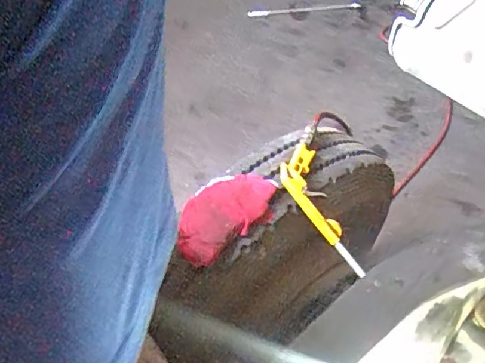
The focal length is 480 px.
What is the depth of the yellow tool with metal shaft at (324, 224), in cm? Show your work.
Endpoints: (304, 142), (360, 278)
Physical size ≈ 24.5 cm
Size in pixels = √((360 − 304)² + (278 − 142)²) = 147 px
Distance = focal length × physical size ÷ size in pixels = 480 × 24.5 ÷ 147 = 80.0 cm
